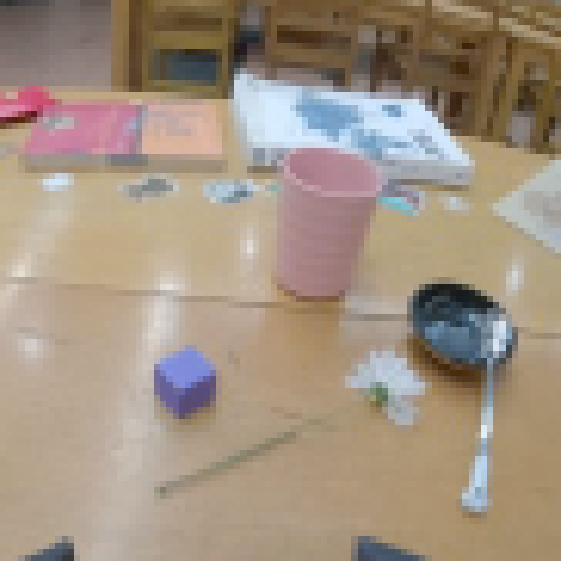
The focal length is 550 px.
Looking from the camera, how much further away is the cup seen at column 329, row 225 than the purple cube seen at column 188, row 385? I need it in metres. 0.075
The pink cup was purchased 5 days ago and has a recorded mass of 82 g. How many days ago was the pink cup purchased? The pink cup was purchased 5 days ago.
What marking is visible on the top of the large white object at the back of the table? Dark blue-grey patches
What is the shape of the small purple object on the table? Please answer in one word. Cube
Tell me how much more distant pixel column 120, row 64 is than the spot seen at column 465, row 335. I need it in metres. 1.697
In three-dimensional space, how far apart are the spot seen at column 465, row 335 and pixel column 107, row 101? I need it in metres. 0.545
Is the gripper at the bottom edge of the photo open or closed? It is open.
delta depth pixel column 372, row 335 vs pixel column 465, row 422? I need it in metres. 0.055
